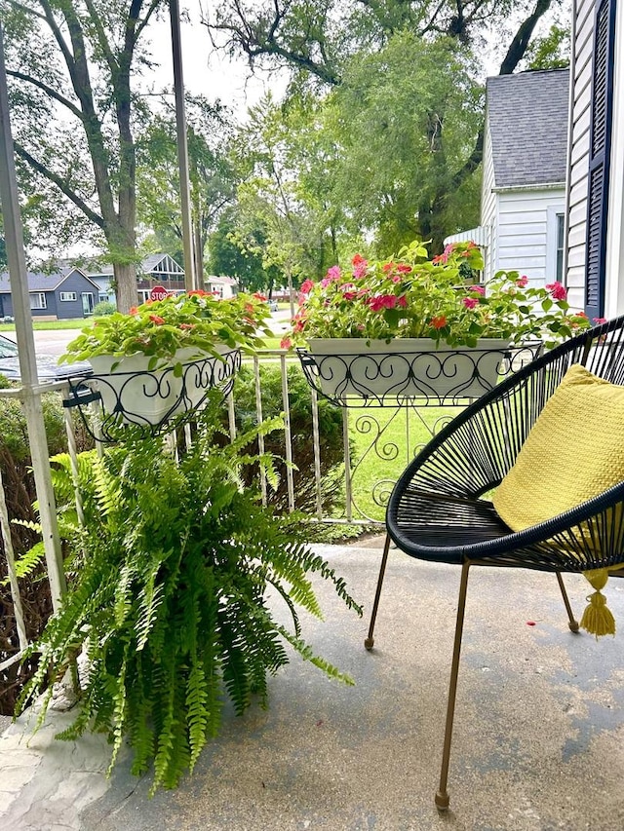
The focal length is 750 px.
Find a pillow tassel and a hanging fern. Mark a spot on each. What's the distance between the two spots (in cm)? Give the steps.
Pillow tassel: at (598, 606), depth ≈ 132.3 cm
Hanging fern: at (175, 594), depth ≈ 136.8 cm
Difference across the image ≈ 75.6 cm
Depth difference = 136.8 − 132.3 = 4.5 cm
Straight-line distance = √(difference across the image² + depth difference²) = √(75.6² + 4.5²) = 75.7 cm
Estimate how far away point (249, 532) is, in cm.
143.3
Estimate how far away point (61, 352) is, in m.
1.555
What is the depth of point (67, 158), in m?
1.644
